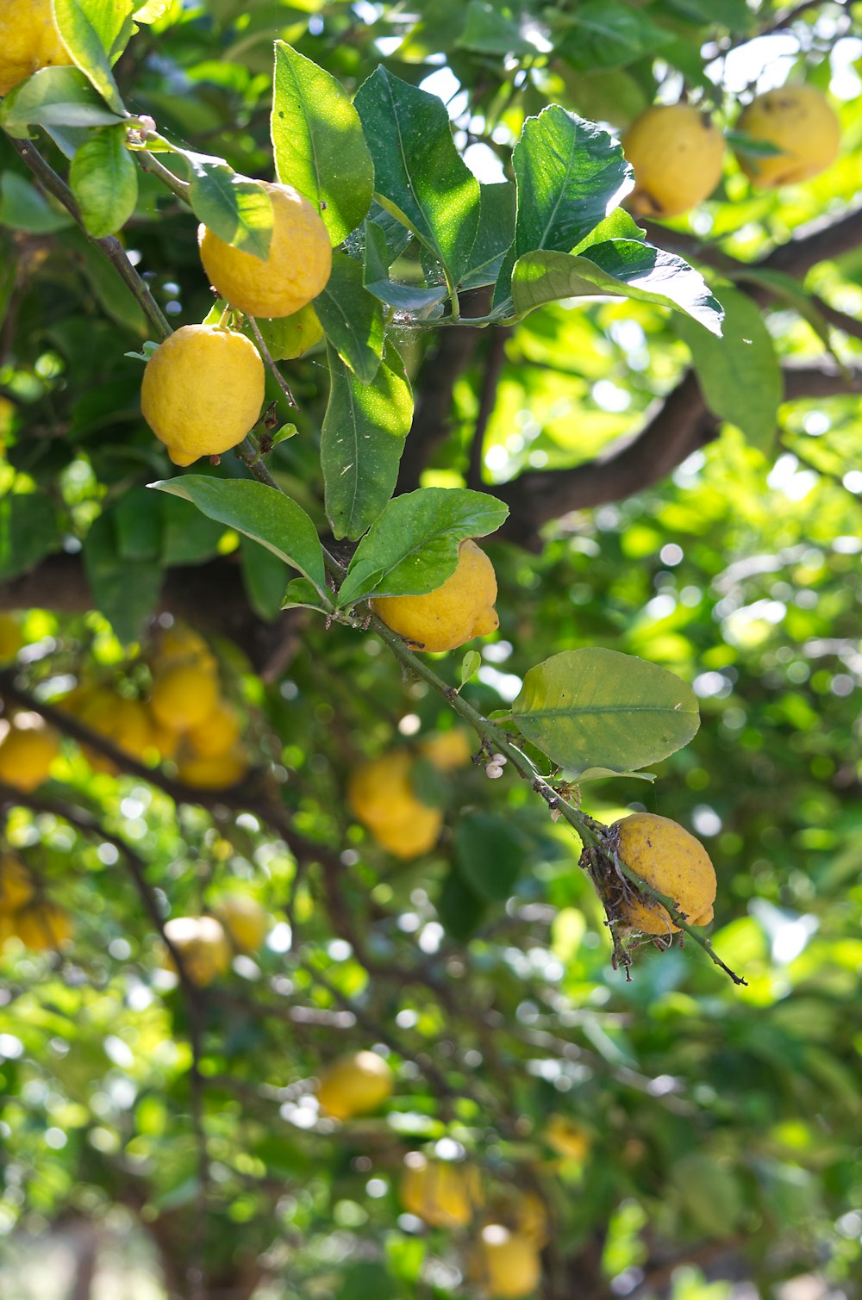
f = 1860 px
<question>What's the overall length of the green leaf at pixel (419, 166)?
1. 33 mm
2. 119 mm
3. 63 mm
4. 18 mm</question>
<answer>2</answer>
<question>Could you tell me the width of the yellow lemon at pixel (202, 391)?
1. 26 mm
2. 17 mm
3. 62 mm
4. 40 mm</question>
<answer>3</answer>
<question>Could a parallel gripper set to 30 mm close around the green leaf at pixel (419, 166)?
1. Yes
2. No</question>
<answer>2</answer>
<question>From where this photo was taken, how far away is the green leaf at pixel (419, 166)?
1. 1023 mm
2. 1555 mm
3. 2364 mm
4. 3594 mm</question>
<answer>1</answer>
